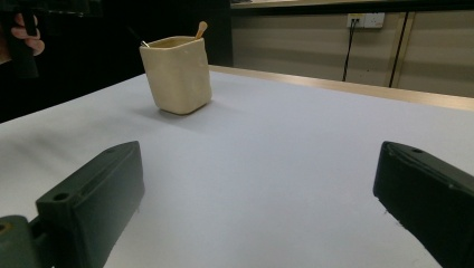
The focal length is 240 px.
**Looking at the cup, how wide is it in cm? Tell me briefly.**
Somewhere near 9.9 cm.

**Estimate the distance between the camera and the cup. Report lengths in cm. Tell me briefly.**
Estimated at 35.9 cm.

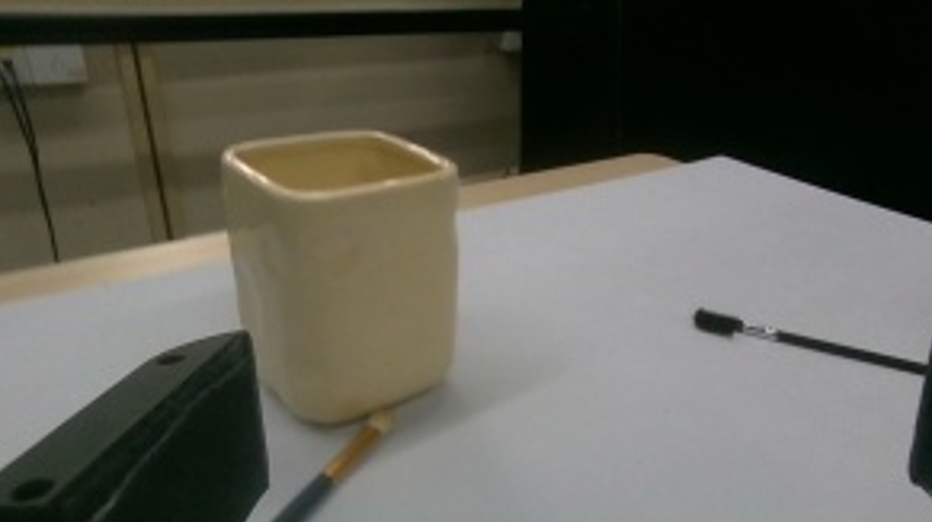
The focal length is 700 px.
**Looking at the cream square cup, how wide is it in cm? Tell me briefly.**
Somewhere near 9.4 cm.

**Estimate the distance between the camera and the cream square cup. Report lengths in cm. Tell me briefly.**
Estimated at 27.0 cm.

